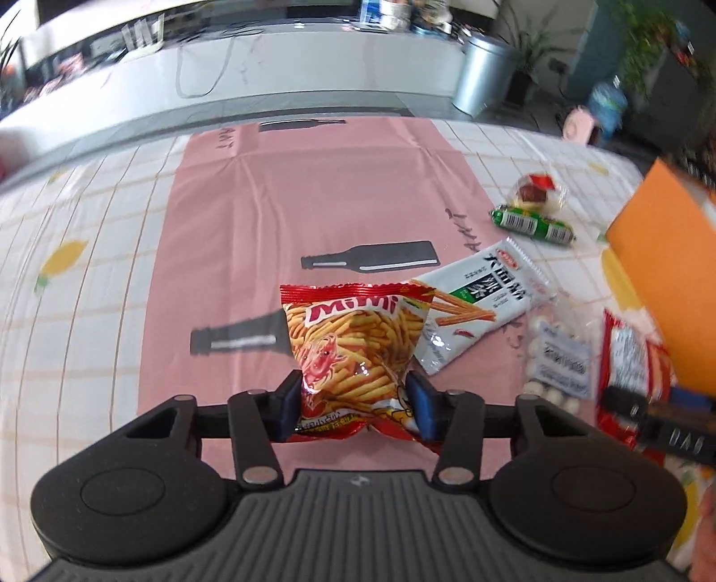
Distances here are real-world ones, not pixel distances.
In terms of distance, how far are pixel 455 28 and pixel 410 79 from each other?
1.416ft

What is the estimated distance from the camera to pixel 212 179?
26.7cm

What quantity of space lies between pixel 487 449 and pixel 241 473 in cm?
15.3

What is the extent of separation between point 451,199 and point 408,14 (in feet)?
5.014

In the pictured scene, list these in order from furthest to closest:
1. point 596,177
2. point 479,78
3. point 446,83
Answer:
point 446,83, point 479,78, point 596,177

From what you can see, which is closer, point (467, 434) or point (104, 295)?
point (467, 434)

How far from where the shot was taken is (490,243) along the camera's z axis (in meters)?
0.259

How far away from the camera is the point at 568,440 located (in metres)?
0.063

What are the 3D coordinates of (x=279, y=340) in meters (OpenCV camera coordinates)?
(-0.047, 0.024, 0.192)

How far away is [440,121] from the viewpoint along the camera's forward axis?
0.378 metres

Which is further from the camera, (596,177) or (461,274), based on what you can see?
(596,177)

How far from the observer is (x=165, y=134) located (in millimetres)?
1032

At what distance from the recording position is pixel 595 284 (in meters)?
0.252

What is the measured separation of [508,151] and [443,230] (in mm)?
203

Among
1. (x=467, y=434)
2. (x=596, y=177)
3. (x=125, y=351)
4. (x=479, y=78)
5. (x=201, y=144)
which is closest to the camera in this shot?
(x=467, y=434)

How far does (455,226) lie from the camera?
264 millimetres

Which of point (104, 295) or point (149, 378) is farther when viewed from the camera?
point (104, 295)

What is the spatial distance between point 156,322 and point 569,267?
33.3 cm

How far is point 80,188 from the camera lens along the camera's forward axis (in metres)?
0.254

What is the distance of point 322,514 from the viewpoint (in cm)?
5.1

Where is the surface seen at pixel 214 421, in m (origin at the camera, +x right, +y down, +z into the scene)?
(-0.044, 0.037, 0.090)

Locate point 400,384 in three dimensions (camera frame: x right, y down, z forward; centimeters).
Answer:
(1.8, 3.5, 13.6)

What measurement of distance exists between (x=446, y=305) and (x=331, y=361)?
10.4cm
